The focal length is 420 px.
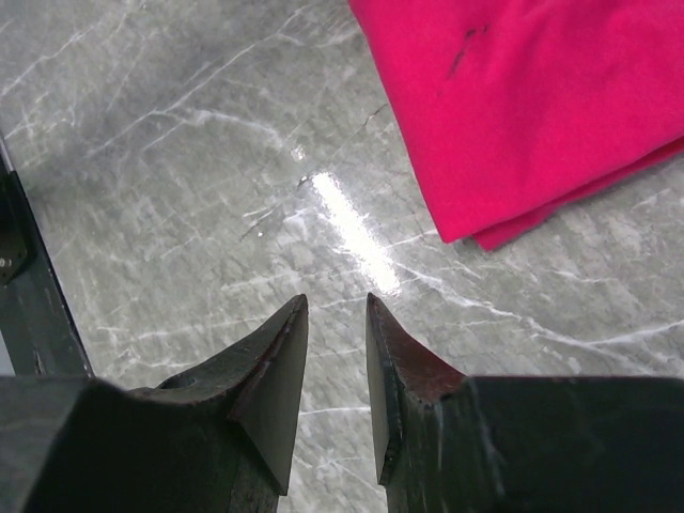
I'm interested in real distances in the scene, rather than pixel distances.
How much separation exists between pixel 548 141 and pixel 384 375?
184 mm

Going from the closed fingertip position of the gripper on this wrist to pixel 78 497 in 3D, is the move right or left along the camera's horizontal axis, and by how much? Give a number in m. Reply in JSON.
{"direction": "left", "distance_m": 0.016}

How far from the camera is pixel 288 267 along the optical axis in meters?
0.32

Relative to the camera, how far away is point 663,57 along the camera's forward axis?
20.2cm

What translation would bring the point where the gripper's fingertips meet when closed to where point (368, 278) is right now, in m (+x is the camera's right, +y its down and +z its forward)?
(0.018, -0.002, 0.138)

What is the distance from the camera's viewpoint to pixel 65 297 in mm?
450

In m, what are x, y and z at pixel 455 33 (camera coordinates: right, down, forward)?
(0.059, -0.123, 0.234)

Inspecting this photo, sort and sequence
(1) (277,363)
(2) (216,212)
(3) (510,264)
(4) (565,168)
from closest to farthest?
(1) (277,363), (4) (565,168), (3) (510,264), (2) (216,212)

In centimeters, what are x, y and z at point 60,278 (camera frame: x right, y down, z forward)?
(-31.8, 2.7, 45.6)

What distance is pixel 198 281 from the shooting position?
360mm

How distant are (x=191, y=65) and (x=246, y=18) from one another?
6.7cm

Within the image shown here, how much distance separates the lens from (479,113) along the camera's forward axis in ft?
0.75

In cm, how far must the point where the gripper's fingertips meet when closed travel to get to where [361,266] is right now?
14.1

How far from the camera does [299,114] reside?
315mm

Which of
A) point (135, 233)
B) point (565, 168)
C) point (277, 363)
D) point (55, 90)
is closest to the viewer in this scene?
point (277, 363)

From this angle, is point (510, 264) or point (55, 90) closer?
point (510, 264)

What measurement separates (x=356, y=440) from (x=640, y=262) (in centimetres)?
20.6

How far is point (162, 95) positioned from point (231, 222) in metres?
0.15

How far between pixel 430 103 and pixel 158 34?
0.964 ft

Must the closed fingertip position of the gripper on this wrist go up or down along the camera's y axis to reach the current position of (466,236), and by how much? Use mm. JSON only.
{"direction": "up", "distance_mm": 29}

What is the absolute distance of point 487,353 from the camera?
9.87 inches

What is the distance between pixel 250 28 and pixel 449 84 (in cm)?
19.2

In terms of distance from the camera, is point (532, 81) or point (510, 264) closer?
point (532, 81)

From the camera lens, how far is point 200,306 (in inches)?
14.11

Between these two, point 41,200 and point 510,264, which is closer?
point 510,264

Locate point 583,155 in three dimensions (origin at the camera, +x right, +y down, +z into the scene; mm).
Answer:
(118, -50, 210)

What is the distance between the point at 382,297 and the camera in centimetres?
28.2
